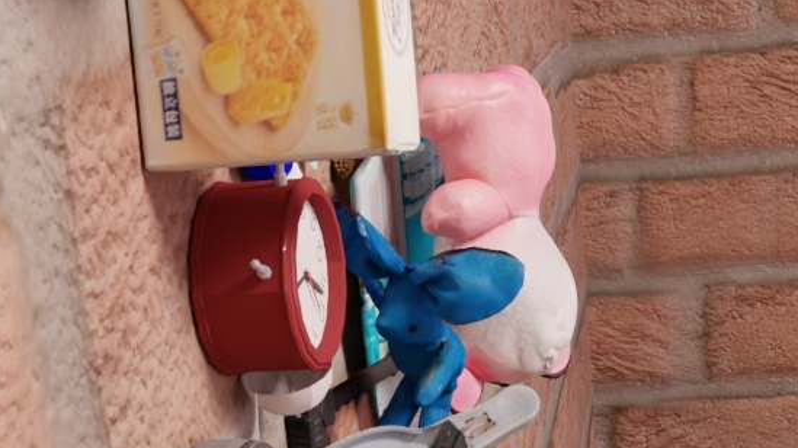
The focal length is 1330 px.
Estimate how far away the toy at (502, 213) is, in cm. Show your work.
Edge pixels: (471, 72), (518, 383)
Actual size ≈ 20.0 cm
Apparent size = sqrt((518 - 471)^2 + (383 - 72)^2) = 315 px
Distance = focal length * actual size / apparent size = 1330 * 20.0 / 315 = 84.4 cm
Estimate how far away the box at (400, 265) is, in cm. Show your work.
Edge pixels: (398, 156), (432, 424)
Actual size ≈ 18.3 cm
Apparent size = sqrt((432 - 398)^2 + (424 - 156)^2) = 270 px
Distance = focal length * actual size / apparent size = 1330 * 18.3 / 270 = 90.1 cm
